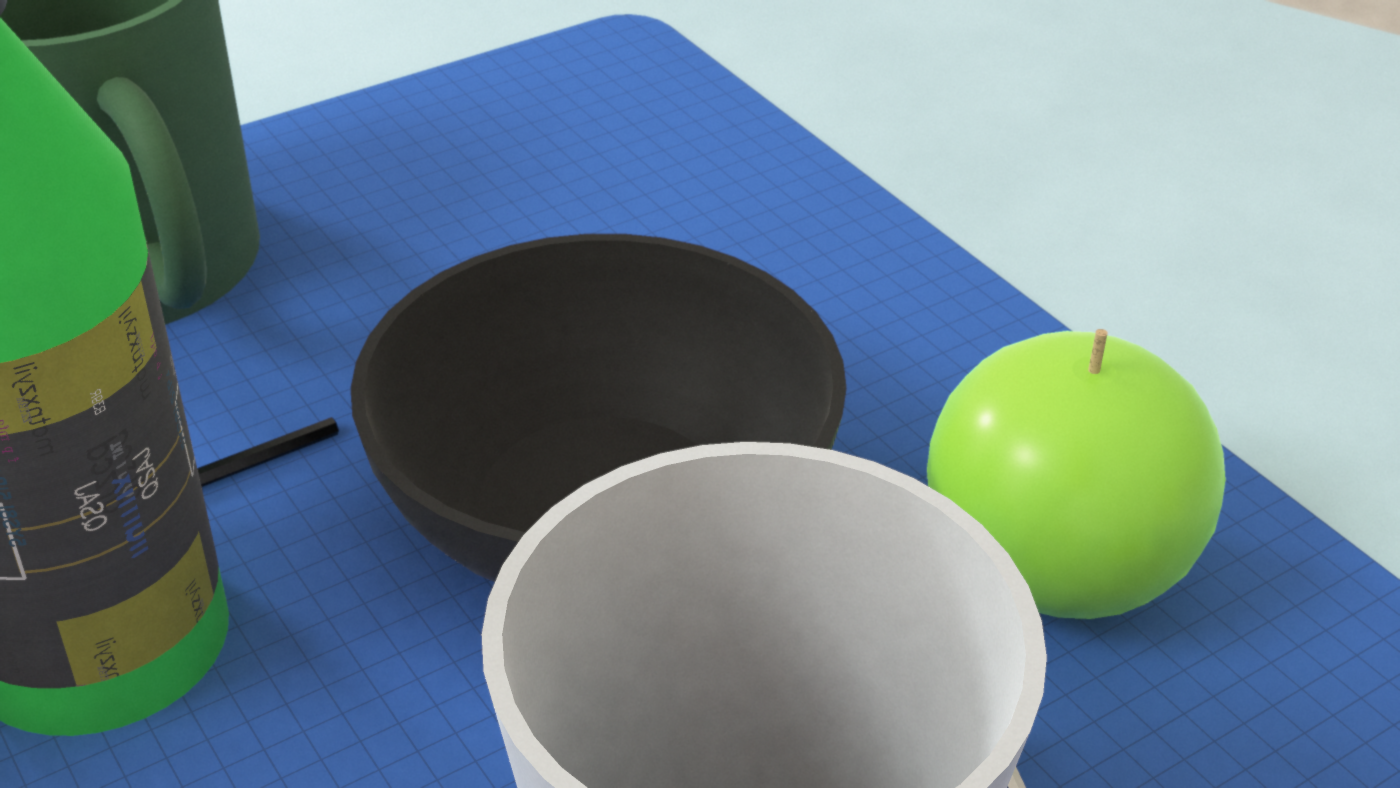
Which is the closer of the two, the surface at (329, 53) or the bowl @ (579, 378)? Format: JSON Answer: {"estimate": "bowl @ (579, 378)"}
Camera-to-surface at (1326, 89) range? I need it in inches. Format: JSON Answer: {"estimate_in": 23.2}
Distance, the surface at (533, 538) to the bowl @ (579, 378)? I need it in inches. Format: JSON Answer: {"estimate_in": 6.8}
